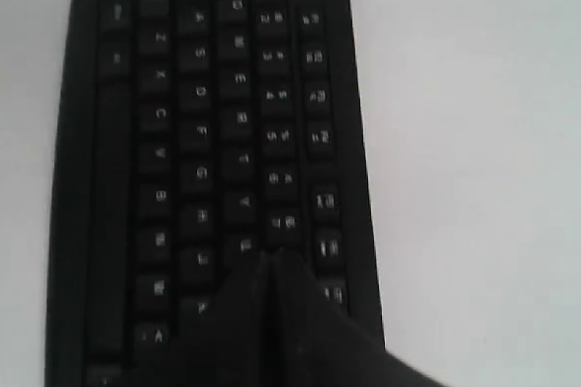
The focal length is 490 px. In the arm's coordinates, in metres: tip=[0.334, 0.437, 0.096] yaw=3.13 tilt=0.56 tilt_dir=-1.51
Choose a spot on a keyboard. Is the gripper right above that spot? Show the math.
Keyboard: pixel (196, 136)
Spot straight below the gripper: (272, 294)
Gap right in the picture ≈ -0.036 m
Gap up in the picture ≈ 0.072 m
Picture right, in the arm's axes = (cos(yaw), sin(yaw)) = (cos(3.13), sin(3.13)) = (-1.000, 0.012)
Picture up, in the arm's axes = (-sin(yaw), cos(yaw)) = (-0.012, -1.000)
Move = gap right × picture right + gap up × picture up = -0.036 × (-1.000, 0.012) + 0.072 × (-0.012, -1.000) = (0.035, -0.072) m
Goal = tip + move = (0.334, 0.437) + (0.035, -0.072) = (0.369, 0.365) m
Distance to move = √(0.035² + (-0.072)²) = 0.080 m
Lined up (within 0.02 m)? 0.080 ≥ 0.02, so no
